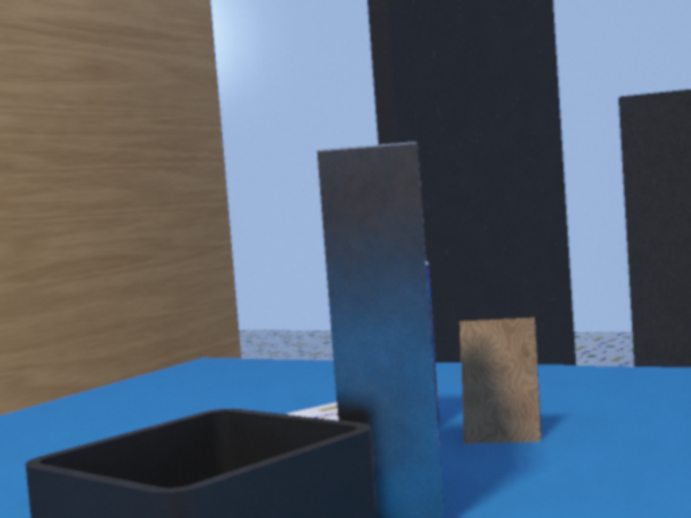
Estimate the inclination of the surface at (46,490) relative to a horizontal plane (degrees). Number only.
90
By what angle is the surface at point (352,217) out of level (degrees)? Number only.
90
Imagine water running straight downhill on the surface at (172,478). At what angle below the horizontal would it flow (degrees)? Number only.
90
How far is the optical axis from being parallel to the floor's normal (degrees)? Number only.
86
